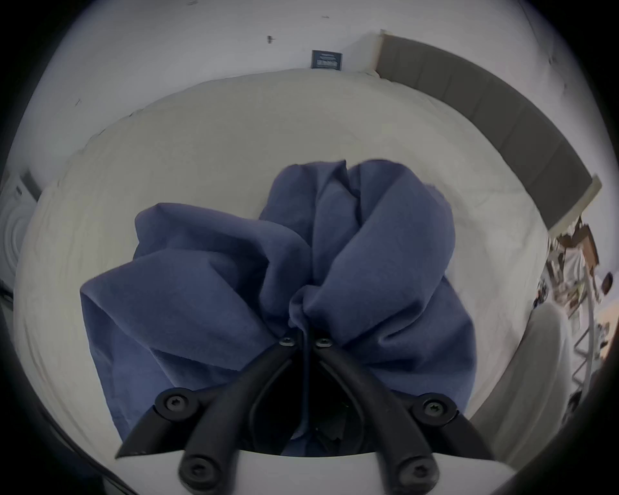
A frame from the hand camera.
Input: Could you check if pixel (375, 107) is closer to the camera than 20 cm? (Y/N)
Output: N
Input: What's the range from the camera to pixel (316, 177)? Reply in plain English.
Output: The camera sees pixel (316, 177) at a depth of 16.3 cm.
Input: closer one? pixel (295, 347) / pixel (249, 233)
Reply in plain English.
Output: Between pixel (295, 347) and pixel (249, 233), the one that comes first in depth is pixel (295, 347).
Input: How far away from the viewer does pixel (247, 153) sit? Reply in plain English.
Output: The distance between the lens and pixel (247, 153) is 21.1 cm.
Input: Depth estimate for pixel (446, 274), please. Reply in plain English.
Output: The picture puts pixel (446, 274) at a depth of 17.0 cm.
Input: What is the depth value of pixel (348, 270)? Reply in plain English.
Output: The estimated depth of pixel (348, 270) from the camera is 10.4 cm.
